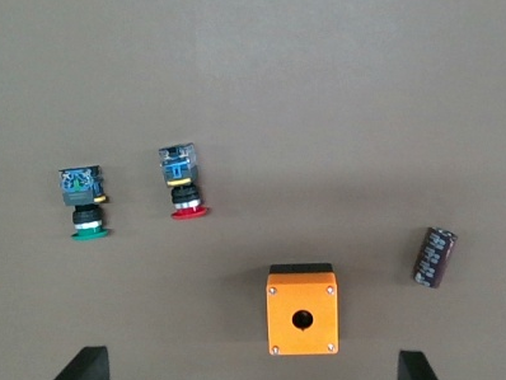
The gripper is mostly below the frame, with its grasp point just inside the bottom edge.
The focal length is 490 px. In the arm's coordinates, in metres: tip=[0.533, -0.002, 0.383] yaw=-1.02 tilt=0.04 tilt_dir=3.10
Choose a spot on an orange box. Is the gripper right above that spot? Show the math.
Orange box: pixel (303, 290)
Going straight down, the gripper lands at: (285, 185)
Offset right in the picture ≈ 0.018 m
Offset up in the picture ≈ -0.100 m
Picture right, in the arm's axes = (cos(yaw), sin(yaw)) = (cos(-1.02), sin(-1.02)) = (0.523, -0.852)
Picture up, in the arm's axes = (-sin(yaw), cos(yaw)) = (0.852, 0.523)
Move = offset right · picture right + offset up · picture up = 0.018 · (0.523, -0.852) + (-0.100) · (0.852, 0.523) = (-0.076, -0.068) m
Target = tip + move = (0.533, -0.002) + (-0.076, -0.068) = (0.457, -0.070) m
Distance to move = √((-0.076)² + (-0.068)²) = 0.102 m
Lined up (within 0.02 m)? 0.102 ≥ 0.02, so no
